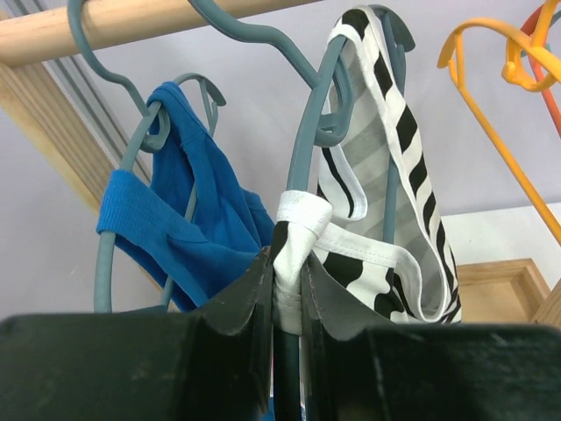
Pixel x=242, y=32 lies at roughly 13.9 cm from the camera.
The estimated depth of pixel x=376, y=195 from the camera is 22.3 cm.
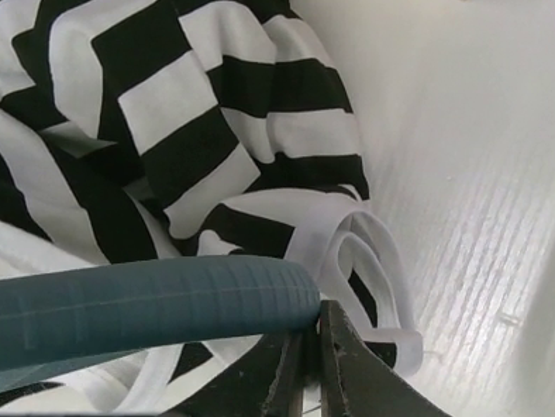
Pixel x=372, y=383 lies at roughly 8.7 cm from the camera.
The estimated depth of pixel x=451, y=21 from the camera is 24.4 cm.
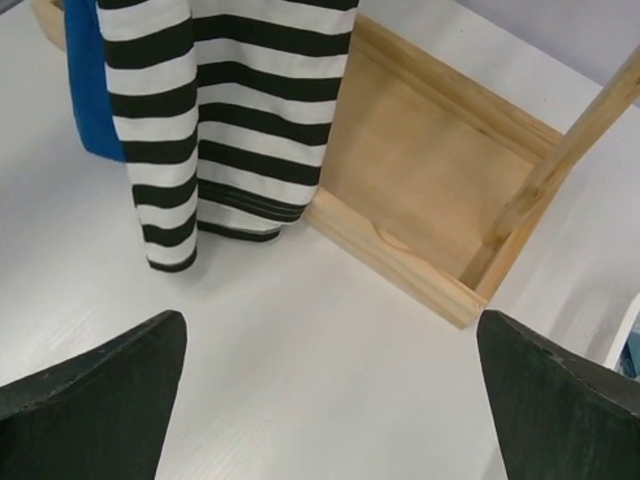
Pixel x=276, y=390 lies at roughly 45.2 cm from the camera.
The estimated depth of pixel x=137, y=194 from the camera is 40.3 cm.
